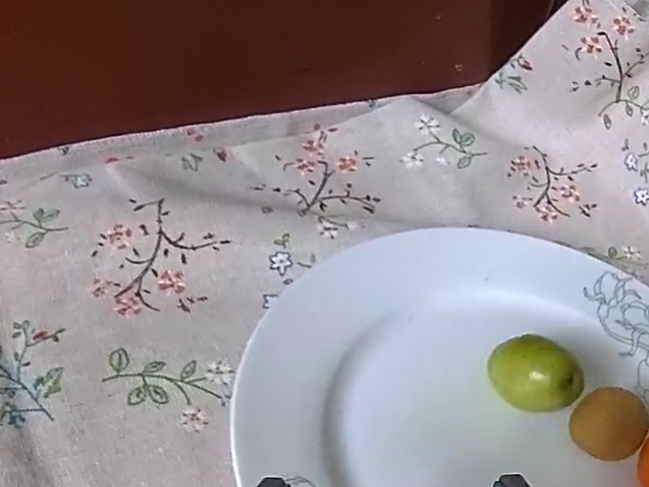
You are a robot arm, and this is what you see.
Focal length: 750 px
Measure the width of the green fruit at (535,375) from the image. Measure in centimetres. Round it. Just the number. Answer: 3
What distance separates the white plate at (363,398) from the camera? Measure in centimetres. Round it. Just the number. Answer: 26
